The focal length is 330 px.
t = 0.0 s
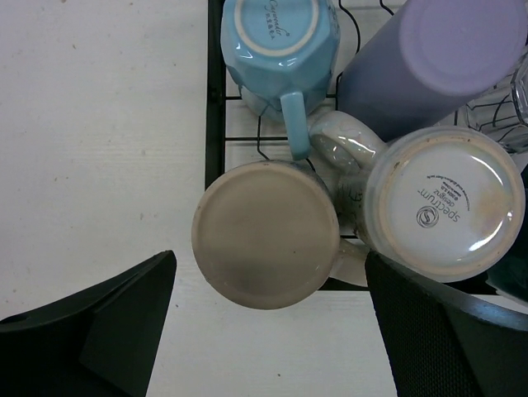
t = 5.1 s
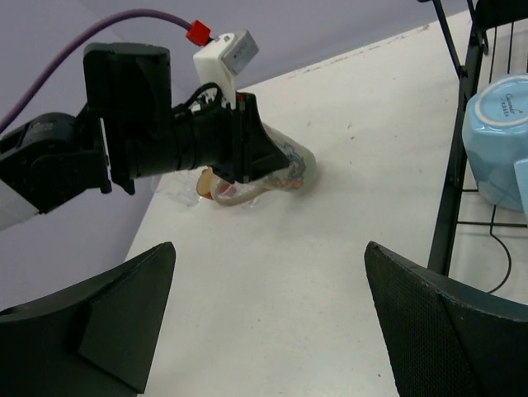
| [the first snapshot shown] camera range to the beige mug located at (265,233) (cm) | 16 |
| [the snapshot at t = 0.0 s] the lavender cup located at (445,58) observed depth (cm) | 16 |
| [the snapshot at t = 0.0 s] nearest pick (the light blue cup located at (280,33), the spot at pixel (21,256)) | light blue cup located at (280,33) |
